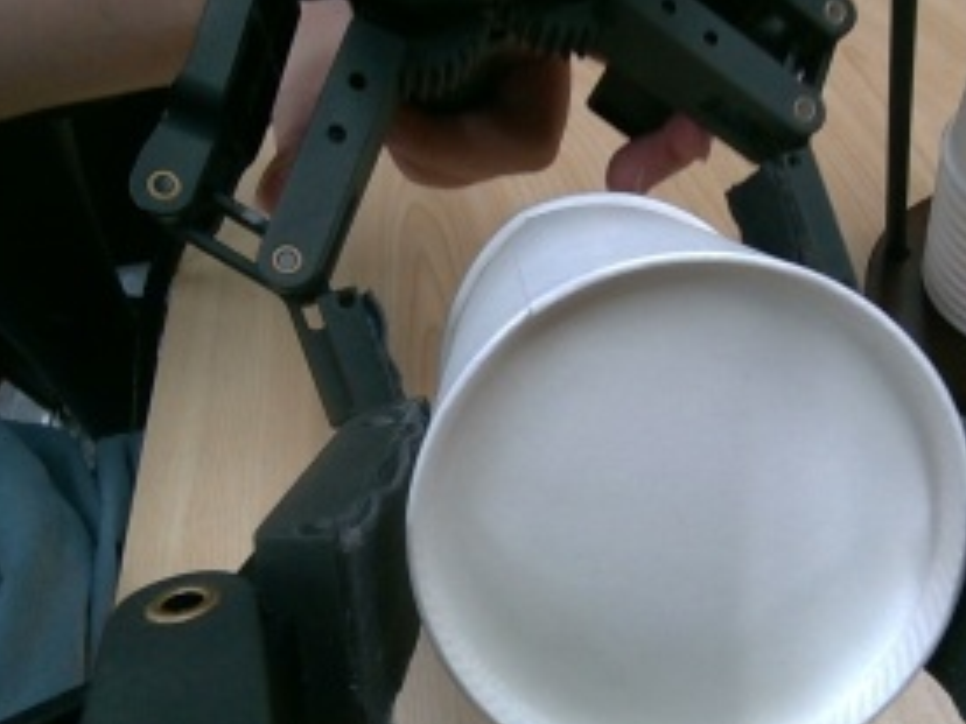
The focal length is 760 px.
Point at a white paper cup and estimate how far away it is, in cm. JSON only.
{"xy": [691, 508], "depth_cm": 7.7}
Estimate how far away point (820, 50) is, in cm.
15.8
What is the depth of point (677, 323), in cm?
7.3
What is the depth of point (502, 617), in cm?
7.8
